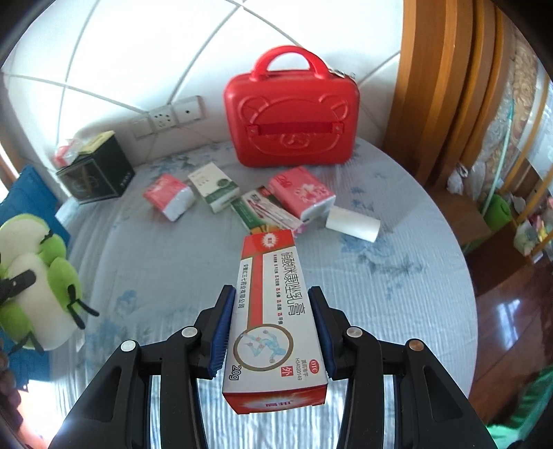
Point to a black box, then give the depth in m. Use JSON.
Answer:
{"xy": [96, 172], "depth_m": 0.444}

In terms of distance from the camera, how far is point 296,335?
0.277 feet

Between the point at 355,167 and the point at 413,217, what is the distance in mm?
195

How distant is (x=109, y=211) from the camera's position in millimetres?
506

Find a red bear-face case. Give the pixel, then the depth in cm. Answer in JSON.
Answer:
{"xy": [289, 113], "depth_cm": 37.8}

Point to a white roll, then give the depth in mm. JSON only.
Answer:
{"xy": [353, 224], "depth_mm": 366}

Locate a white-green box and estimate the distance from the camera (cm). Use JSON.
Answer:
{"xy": [214, 186], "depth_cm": 45.5}

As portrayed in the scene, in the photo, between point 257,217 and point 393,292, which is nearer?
point 393,292

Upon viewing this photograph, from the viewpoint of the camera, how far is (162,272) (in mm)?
385

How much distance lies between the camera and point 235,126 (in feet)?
1.343

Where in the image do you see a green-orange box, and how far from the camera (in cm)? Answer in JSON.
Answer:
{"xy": [266, 214], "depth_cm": 39.9}

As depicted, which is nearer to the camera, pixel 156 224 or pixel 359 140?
pixel 156 224

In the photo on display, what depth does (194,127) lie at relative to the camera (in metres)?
0.565

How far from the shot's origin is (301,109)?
36.9 centimetres

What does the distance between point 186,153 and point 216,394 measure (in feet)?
2.155

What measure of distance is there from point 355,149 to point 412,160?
271 millimetres

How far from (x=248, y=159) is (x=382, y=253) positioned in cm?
36.0

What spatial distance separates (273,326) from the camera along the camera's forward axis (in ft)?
0.298

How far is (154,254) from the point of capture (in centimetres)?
41.1

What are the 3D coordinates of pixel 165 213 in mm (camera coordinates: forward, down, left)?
(420, -51, 231)

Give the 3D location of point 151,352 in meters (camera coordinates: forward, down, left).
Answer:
(0.067, 0.046, 0.048)

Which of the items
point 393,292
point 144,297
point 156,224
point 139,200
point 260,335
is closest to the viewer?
point 260,335
